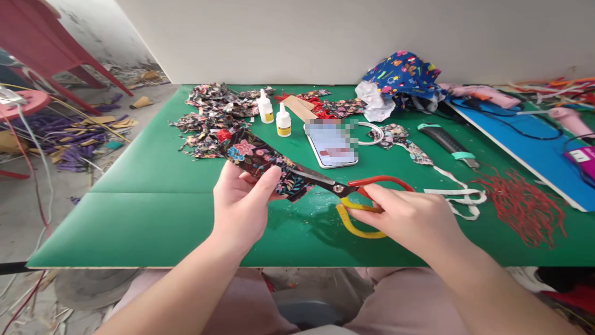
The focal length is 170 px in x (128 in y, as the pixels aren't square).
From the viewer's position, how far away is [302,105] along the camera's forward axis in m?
0.422

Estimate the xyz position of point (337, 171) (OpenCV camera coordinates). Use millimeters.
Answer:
(76, 10, 321)

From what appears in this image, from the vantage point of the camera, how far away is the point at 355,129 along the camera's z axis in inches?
15.06

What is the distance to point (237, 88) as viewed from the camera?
0.481 metres

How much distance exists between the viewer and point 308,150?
0.347 m

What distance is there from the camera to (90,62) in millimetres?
1244

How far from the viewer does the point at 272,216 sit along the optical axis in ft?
0.877

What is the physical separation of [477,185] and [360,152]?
0.694ft

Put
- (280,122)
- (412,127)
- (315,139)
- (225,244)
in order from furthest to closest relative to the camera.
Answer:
1. (412,127)
2. (315,139)
3. (280,122)
4. (225,244)

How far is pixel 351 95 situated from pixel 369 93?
0.061 metres

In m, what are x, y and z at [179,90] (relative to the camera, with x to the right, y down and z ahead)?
(-0.335, -0.290, 0.458)

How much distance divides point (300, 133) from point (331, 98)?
0.199m

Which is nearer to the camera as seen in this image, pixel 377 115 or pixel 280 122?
pixel 280 122

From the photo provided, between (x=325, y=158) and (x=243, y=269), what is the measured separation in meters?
0.314

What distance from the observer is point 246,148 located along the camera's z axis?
160 mm

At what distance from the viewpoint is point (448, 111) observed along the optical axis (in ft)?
1.456

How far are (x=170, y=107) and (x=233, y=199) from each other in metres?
0.442

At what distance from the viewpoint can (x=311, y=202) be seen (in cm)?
28.2

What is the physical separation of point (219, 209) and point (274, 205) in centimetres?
13.0

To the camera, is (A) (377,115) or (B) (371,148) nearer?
(B) (371,148)

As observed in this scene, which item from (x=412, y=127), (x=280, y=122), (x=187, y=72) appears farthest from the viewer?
(x=187, y=72)

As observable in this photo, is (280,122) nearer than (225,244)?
No

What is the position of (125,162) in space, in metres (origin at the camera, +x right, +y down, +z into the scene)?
(-0.328, -0.012, 0.318)
